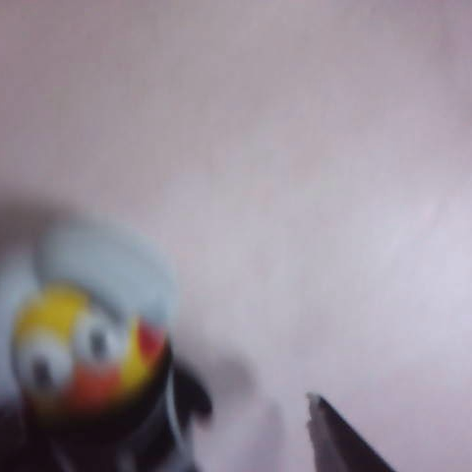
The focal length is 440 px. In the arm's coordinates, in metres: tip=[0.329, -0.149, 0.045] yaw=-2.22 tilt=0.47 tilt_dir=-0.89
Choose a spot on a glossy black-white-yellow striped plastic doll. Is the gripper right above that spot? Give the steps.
Glossy black-white-yellow striped plastic doll: pixel (81, 358)
Spot straight below the gripper: (157, 390)
Gap right in the picture ≈ -0.015 m
Gap up in the picture ≈ 0.016 m
Picture right, in the arm's axes = (cos(yaw), sin(yaw)) = (cos(-2.22), sin(-2.22)) = (-0.605, -0.797)
Picture up, in the arm's axes = (-sin(yaw), cos(yaw)) = (0.797, -0.605)
Move = gap right × picture right + gap up × picture up = -0.015 × (-0.605, -0.797) + 0.016 × (0.797, -0.605) = (0.022, 0.002) m
New position = tip + move = (0.329, -0.149) + (0.022, 0.002) = (0.351, -0.147) m
Length of the move = √(0.022² + 0.002²) = 0.022 m
Lined up (within 0.02 m)? 0.022 ≥ 0.02, so no
